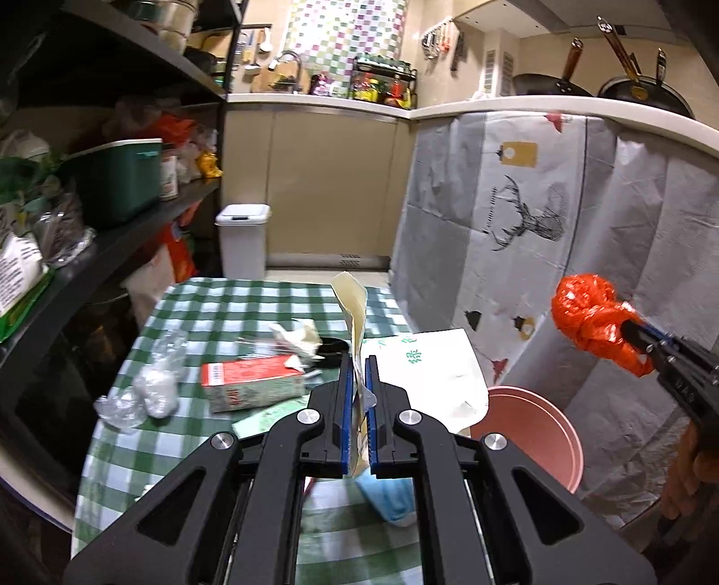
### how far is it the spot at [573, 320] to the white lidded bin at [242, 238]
99cm

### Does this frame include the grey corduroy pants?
No

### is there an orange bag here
Yes

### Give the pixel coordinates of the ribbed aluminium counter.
I can't see the ribbed aluminium counter here.

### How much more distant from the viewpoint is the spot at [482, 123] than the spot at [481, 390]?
45cm

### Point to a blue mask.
[386, 500]

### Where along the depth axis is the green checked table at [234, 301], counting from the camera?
49cm

